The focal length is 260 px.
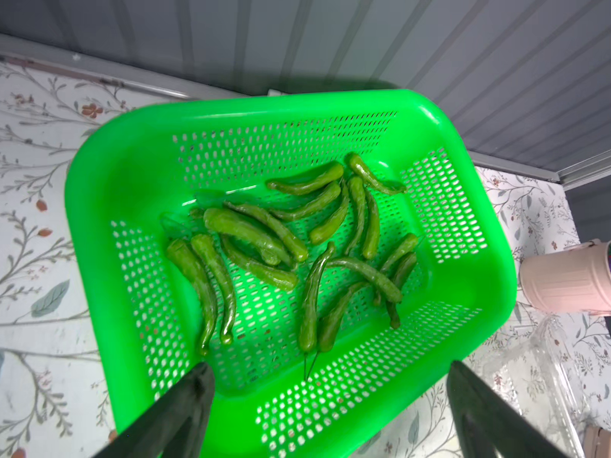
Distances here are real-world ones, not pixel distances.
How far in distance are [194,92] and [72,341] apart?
269 mm

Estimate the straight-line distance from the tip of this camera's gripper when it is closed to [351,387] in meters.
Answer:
0.151

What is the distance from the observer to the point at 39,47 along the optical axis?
287 millimetres

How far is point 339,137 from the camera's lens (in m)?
0.296

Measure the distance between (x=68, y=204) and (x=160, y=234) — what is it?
83mm

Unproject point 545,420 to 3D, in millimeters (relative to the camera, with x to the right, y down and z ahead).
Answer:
(358, 267, 351)

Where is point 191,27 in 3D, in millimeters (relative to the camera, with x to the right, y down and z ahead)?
(-116, -196, 277)

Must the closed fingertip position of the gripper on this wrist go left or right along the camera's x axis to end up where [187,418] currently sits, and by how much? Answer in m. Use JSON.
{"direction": "left", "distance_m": 0.044}

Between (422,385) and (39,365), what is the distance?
30.1cm

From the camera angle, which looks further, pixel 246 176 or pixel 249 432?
pixel 246 176

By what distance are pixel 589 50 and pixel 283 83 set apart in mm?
387

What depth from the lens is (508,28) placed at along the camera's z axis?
26.8 cm

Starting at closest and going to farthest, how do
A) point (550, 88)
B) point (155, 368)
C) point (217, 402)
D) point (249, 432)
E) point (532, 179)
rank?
point (155, 368) < point (249, 432) < point (217, 402) < point (550, 88) < point (532, 179)

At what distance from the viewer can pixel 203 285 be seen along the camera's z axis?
24.1cm

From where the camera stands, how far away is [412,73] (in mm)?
325

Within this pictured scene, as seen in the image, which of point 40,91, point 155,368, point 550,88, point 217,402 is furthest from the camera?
point 550,88

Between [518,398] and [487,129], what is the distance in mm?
408

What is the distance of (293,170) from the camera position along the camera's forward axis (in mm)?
312

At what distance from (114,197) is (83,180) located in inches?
0.77

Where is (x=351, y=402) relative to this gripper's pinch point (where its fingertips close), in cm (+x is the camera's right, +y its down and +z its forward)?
(2.9, 8.0, 10.8)

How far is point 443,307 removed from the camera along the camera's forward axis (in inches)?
11.89

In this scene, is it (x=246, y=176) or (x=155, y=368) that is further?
(x=246, y=176)

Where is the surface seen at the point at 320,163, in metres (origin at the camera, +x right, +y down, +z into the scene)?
(0.021, -0.078, 0.326)

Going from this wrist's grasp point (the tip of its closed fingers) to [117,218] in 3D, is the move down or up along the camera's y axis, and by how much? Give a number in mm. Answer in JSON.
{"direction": "up", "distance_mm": 57}

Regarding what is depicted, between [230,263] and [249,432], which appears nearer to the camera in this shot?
[249,432]

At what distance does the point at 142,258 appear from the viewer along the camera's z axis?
20.5 cm

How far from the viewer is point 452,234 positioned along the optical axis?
0.320 m
